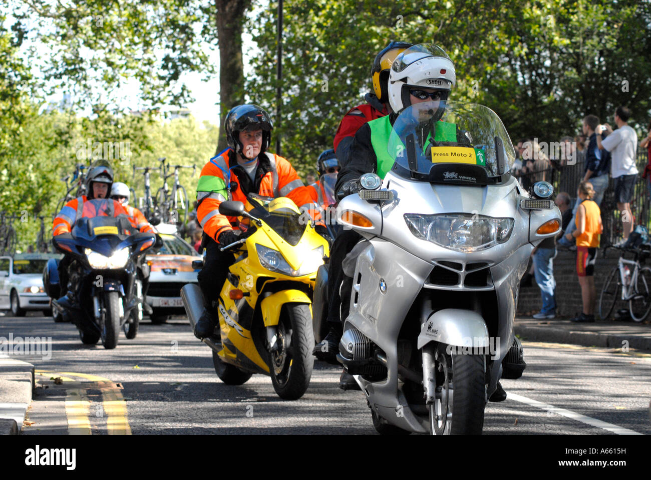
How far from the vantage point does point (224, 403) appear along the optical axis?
6957 millimetres

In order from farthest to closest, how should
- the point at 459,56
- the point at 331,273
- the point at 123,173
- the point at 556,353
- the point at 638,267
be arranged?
the point at 123,173, the point at 459,56, the point at 638,267, the point at 556,353, the point at 331,273

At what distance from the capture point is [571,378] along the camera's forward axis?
8.48 meters

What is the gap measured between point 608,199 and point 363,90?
915 centimetres

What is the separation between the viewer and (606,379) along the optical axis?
851 cm

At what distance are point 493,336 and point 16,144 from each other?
5359 centimetres

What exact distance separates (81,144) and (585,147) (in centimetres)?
1352

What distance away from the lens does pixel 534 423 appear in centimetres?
598

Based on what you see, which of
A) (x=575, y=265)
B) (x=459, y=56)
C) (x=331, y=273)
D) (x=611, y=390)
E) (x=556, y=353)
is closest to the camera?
(x=331, y=273)

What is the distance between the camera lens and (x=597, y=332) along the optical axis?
12.3m

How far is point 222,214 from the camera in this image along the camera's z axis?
716 cm

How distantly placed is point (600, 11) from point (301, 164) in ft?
33.3

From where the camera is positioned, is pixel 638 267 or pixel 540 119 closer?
pixel 638 267

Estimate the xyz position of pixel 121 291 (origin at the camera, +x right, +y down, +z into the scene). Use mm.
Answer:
(-2286, 575, 11227)

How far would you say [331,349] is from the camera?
17.8 ft

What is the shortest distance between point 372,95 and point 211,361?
4674mm

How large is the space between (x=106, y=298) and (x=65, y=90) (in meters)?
22.0

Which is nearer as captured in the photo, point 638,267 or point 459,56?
point 638,267

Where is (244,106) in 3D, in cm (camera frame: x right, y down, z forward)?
(-62, -102, 764)

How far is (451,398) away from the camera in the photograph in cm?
426

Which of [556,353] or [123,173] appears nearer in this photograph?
[556,353]

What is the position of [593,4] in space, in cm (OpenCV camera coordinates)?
(796, -701, 2980)
